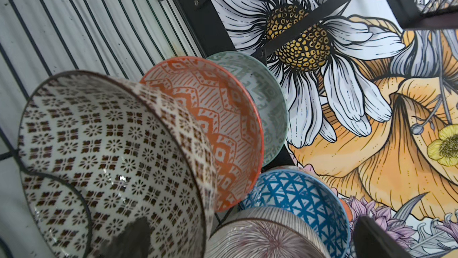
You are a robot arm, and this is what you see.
[request] For a straight-on approach to the pink-striped bowl seen at (268, 251), what lateral and vertical repositioning does the gripper need first? Use a full sentence.
[reply] Along its own axes, the gripper should go toward the pink-striped bowl seen at (268, 251) by 1.8 centimetres to the right and 13.8 centimetres down.
[request] Estimate the distance between the fingertips and the orange-white bowl seen at (212, 123). Use a full sentence.
[reply] Distance from the claw tips to the orange-white bowl seen at (212, 123) is estimated at 13.6 centimetres.
[request] How far forward, along the gripper's axis, is the tiled bowl seen at (110, 159) from the tips of the jaws? Use a full sentence.
[reply] Only counting the approach direction, the tiled bowl seen at (110, 159) is forward of the fingertip plane by 6.7 centimetres.
[request] Would you need to slide right to line up with the tiled bowl seen at (110, 159)? Yes or no?
[reply] No.
